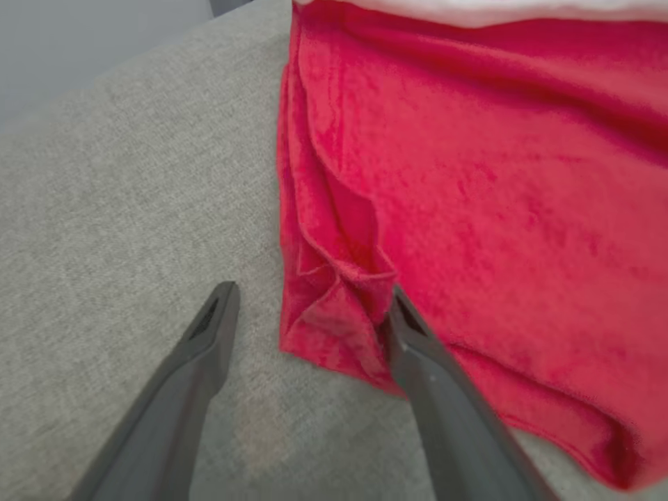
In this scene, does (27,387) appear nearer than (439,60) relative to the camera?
Yes

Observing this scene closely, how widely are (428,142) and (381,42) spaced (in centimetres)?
4.8

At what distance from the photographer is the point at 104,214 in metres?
0.13

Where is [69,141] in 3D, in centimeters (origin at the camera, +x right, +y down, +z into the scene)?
(-11.7, -4.8, 14.2)

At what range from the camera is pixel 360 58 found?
14.1cm

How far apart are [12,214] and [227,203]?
3.48 inches

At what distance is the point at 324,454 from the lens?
0.10m

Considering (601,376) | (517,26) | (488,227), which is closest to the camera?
(601,376)

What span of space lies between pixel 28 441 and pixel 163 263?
65 millimetres

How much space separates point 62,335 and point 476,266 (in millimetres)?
136

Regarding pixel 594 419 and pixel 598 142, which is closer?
pixel 594 419

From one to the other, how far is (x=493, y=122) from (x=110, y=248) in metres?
0.15

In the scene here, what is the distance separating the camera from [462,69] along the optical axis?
0.14 metres

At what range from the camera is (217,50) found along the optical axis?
0.16m

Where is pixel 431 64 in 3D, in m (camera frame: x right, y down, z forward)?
(0.040, -0.076, 0.139)

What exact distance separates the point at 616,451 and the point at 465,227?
0.242 ft

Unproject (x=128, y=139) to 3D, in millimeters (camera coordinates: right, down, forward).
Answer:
(-89, -48, 142)

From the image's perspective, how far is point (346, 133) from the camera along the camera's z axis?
0.423 feet

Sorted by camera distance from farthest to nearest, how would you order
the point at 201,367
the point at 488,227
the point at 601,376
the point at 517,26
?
the point at 517,26
the point at 488,227
the point at 601,376
the point at 201,367

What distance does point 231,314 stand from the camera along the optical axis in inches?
3.79

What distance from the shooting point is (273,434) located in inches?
3.92

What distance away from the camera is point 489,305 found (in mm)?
104

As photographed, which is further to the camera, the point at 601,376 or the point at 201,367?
the point at 601,376
